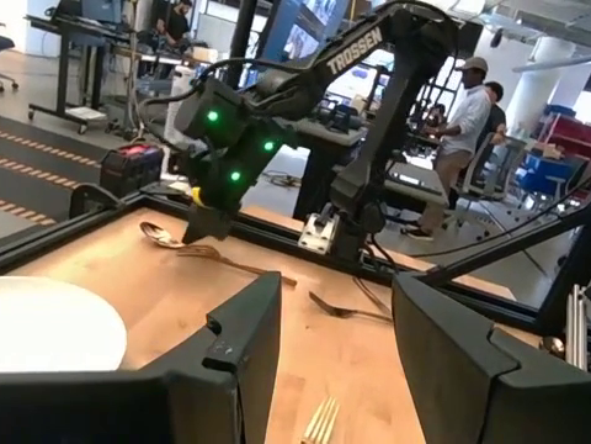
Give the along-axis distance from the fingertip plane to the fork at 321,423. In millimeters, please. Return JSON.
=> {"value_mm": 192}
